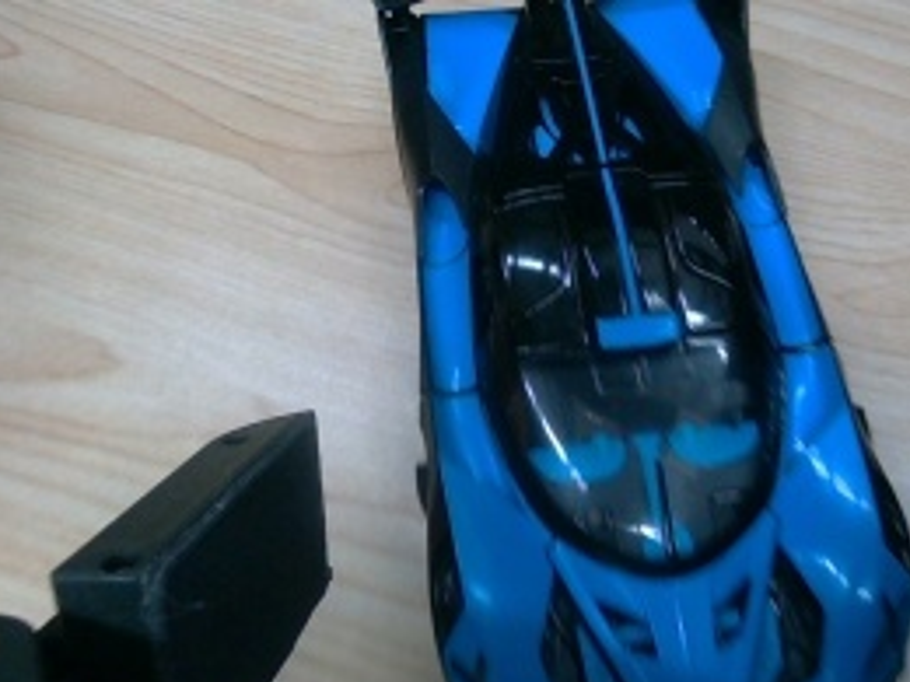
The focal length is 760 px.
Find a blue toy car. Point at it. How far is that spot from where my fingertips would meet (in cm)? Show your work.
Where the fingertips would meet: pixel (615, 463), depth: about 11.2 cm
Blue toy car: pixel (673, 582), depth: about 10.2 cm
Ahead = object depth - fingertip depth = 10.2 - 11.2 = -1.0 cm
Right of the fingertips: about 0.7 cm
Down from the fingertips: about 1.5 cm
Straight-line distance = sqrt(ahead^2 + right^2 + down^2) = sqrt((-1.0)^2 + 0.7^2 + 1.5^2) = 1.9 cm
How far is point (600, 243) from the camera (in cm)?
12.0
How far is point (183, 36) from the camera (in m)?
0.177
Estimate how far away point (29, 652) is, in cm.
5.8
